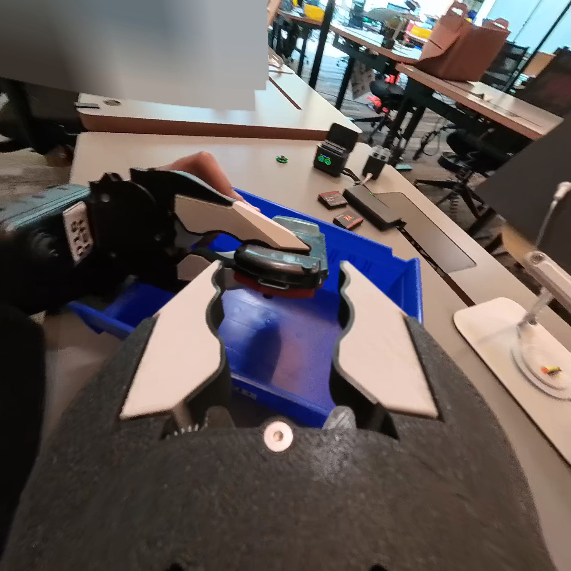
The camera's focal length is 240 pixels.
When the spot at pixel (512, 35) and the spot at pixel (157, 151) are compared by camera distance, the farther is the spot at pixel (512, 35).
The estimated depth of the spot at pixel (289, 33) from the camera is 390 centimeters.
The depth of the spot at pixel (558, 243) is 27 centimeters.
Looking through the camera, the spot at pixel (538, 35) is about 367 centimeters away.
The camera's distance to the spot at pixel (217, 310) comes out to 10 centimeters.
